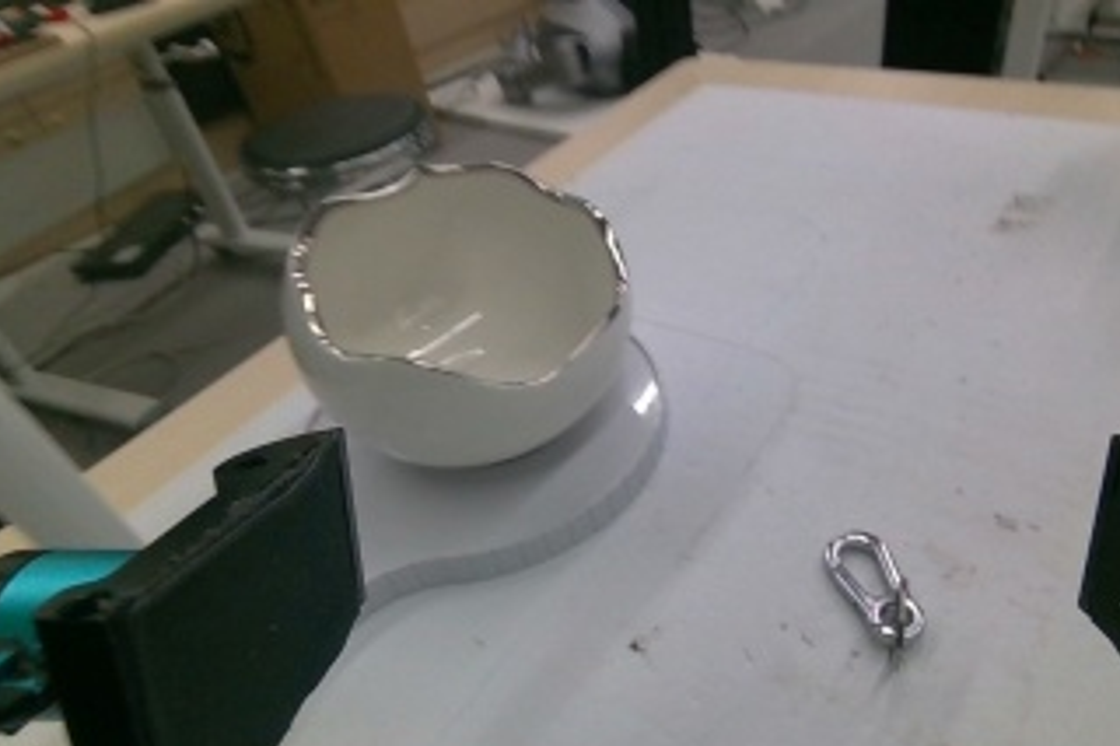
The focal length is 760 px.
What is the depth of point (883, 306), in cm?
39.8
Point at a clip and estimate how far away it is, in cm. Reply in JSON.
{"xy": [894, 618], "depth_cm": 25.7}
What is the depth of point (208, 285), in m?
1.90
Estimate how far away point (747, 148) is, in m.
0.56
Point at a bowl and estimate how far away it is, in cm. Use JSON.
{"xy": [456, 278], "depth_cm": 34.2}
